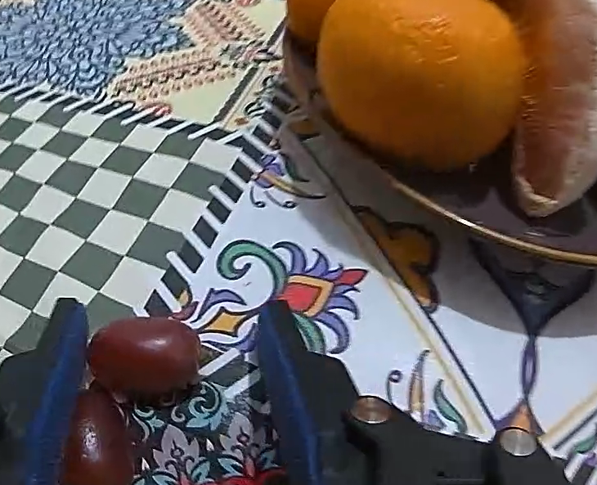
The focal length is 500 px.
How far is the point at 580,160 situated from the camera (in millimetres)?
128

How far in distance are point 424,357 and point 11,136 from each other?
174mm

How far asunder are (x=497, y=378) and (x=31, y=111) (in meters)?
0.204

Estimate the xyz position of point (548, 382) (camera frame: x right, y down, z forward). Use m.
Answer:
(0.074, 0.040, 0.129)

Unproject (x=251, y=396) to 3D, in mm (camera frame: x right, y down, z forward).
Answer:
(-10, 38, 122)

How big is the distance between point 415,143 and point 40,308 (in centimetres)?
11.6

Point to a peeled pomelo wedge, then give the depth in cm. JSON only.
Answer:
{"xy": [567, 59], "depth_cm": 12.8}

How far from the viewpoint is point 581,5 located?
4.80 inches

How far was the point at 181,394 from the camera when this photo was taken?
121mm

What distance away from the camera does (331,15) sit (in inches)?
5.59

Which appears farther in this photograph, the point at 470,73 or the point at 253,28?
the point at 253,28

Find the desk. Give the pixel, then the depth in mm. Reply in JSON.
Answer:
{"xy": [467, 387], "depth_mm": 128}

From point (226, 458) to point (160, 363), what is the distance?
0.091ft

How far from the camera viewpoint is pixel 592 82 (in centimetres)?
12.1

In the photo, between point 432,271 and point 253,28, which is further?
point 253,28

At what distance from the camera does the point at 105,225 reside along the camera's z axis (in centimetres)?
15.4

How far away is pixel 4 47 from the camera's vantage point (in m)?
0.225

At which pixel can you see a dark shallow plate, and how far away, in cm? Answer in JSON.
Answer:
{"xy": [592, 235], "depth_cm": 14.3}

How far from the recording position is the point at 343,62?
0.443 ft

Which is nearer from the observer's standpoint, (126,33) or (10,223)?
(10,223)
